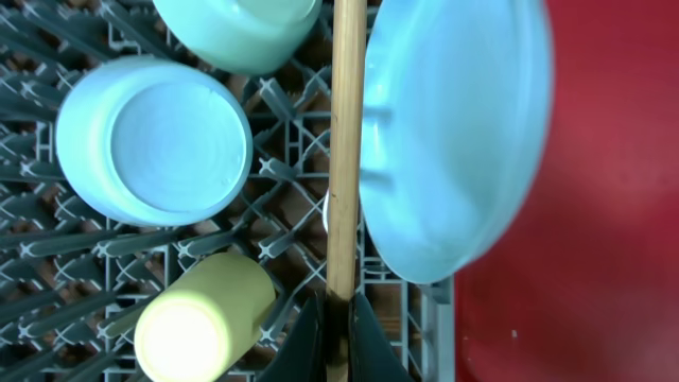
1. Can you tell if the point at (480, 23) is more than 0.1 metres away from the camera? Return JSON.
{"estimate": true}
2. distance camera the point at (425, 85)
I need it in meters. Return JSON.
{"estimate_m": 0.221}
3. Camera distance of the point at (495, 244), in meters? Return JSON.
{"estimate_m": 0.299}
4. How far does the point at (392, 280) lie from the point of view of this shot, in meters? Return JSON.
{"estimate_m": 0.286}
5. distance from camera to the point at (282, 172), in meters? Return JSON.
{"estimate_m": 0.243}
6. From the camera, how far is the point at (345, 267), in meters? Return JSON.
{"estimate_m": 0.087}
